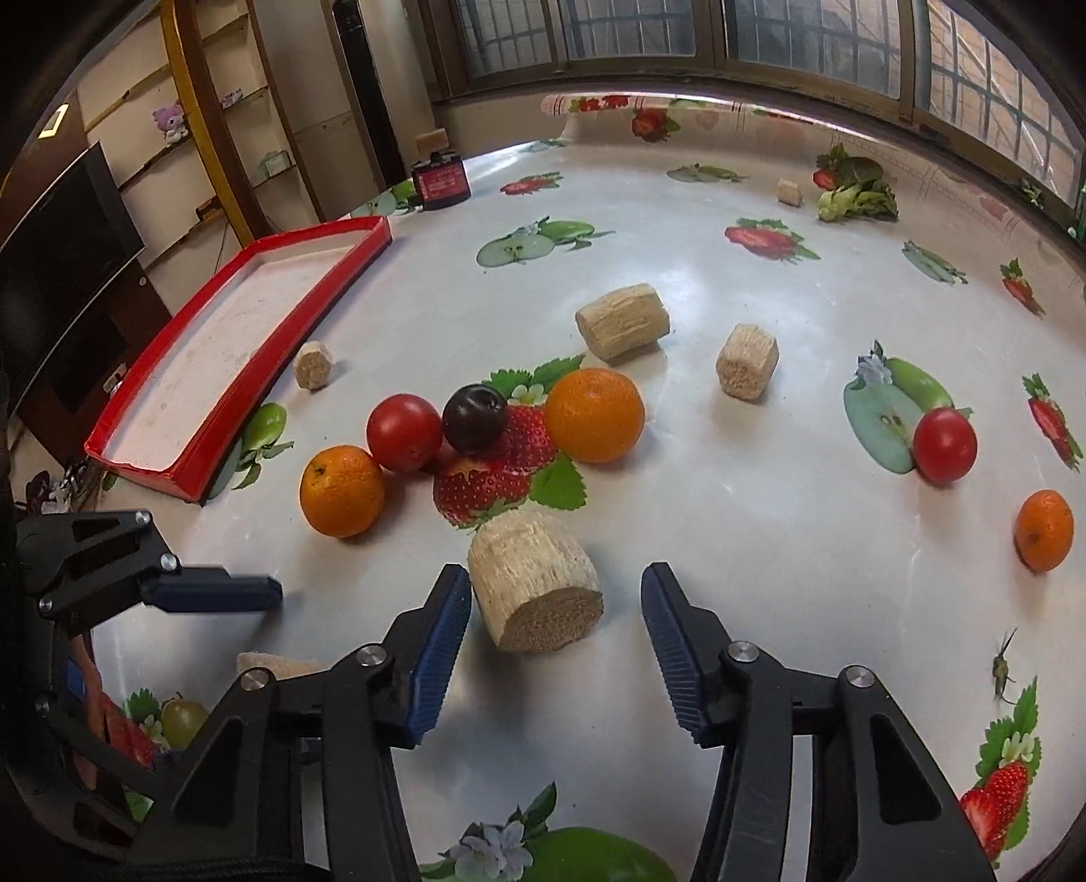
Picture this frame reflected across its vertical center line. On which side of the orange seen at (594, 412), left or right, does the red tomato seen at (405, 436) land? Right.
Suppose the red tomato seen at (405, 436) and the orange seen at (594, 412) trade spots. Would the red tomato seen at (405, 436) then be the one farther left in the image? No.
